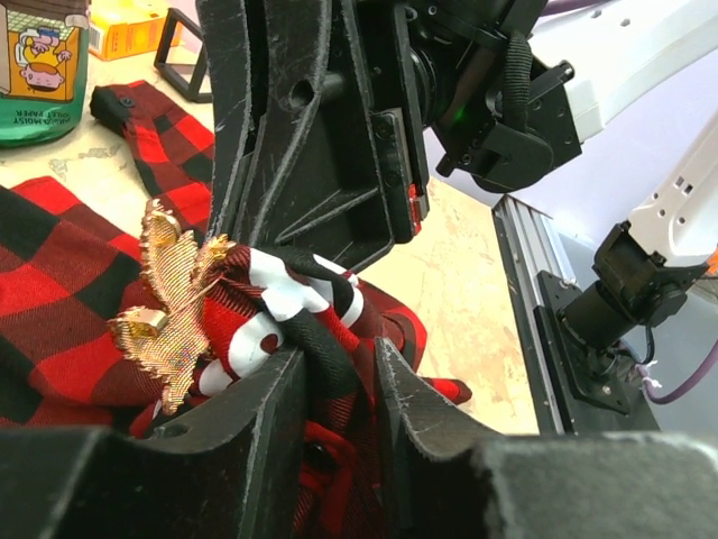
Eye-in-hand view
Comparing the surface at (486, 139) and the surface at (137, 228), the smaller distance from the camera belongs to the surface at (486, 139).
Between the surface at (486, 139) and the surface at (88, 416), the distance is 25.0 cm.
A straight line from the surface at (534, 152) to the surface at (596, 258) would be 27.8 cm long.
From the viewpoint of this photo, the surface at (596, 258) is 46.7 cm away.
Along the camera's viewing axis, the surface at (531, 258) is 62.1 cm out.
Relative to the camera, the surface at (174, 430) sits at a depth of 7.1 cm.
